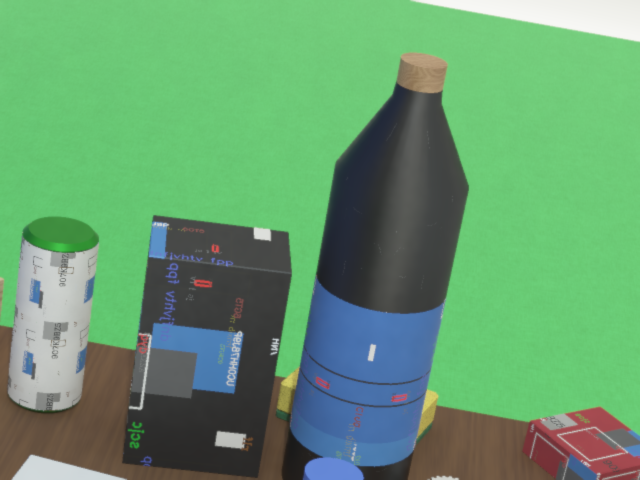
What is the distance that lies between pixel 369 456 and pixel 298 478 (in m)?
0.056

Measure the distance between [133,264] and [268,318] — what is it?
7.302 ft

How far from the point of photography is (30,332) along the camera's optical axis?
115.0cm

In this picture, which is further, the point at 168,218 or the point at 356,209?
the point at 168,218

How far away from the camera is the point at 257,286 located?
3.557 ft

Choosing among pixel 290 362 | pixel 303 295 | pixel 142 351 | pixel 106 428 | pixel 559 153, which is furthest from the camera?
pixel 559 153

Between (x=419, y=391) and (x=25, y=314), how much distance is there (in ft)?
0.915

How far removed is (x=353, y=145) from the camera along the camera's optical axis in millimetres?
1055

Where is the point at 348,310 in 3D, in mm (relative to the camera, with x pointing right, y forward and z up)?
(18, 1064, -45)

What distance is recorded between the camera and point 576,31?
5.439 metres

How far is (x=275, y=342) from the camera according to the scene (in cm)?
110.2

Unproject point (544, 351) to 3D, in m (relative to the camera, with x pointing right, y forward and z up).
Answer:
(0.438, 3.231, -0.218)

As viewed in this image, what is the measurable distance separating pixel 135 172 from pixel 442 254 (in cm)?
272.6

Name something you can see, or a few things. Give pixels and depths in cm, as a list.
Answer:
- bottle (380, 284): 105.1 cm
- box (207, 346): 110.0 cm

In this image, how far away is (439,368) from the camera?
10.153 feet

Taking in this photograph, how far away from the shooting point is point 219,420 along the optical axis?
1.124m

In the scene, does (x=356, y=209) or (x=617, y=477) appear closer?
(x=356, y=209)

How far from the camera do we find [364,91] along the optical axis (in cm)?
451.9
